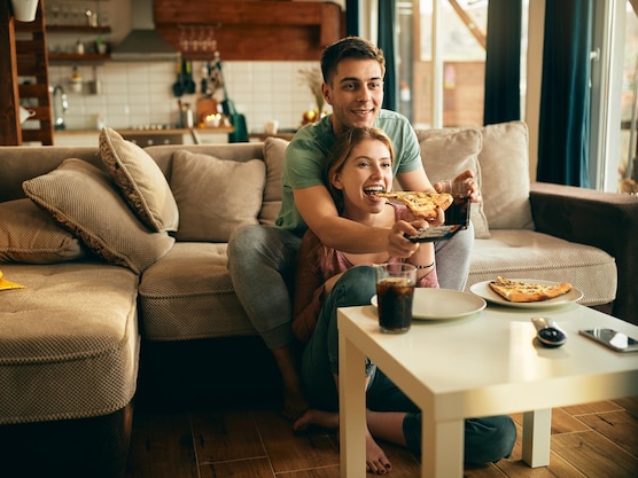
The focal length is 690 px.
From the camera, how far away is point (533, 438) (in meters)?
1.77

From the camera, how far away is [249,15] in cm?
744

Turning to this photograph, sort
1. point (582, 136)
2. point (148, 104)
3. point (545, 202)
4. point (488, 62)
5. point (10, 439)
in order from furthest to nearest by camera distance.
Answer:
point (148, 104)
point (488, 62)
point (582, 136)
point (545, 202)
point (10, 439)

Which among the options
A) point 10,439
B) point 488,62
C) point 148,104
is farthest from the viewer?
point 148,104

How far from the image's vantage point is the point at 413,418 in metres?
1.84

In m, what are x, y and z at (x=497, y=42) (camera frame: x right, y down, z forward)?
(1.10, -1.21, 4.29)

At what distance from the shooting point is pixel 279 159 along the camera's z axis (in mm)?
2914

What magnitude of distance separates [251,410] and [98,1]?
20.8 ft

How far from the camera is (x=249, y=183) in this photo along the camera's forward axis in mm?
2827

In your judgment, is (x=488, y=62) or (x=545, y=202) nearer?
(x=545, y=202)

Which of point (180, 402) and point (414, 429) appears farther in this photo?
point (180, 402)

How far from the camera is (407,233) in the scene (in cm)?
156

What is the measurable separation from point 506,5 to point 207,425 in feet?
10.6

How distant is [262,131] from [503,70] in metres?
4.04

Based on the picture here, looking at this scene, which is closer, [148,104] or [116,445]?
[116,445]

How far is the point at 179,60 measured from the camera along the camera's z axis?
24.7 feet

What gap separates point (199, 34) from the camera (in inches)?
299

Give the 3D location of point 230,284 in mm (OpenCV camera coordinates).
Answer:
(-284, 147, 2204)

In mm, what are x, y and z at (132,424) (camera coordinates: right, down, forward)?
(-578, 577, 2138)

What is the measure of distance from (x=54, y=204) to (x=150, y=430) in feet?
2.59

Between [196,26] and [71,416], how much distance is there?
21.4 ft

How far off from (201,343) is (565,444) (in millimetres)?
1123

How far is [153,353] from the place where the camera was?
220 cm
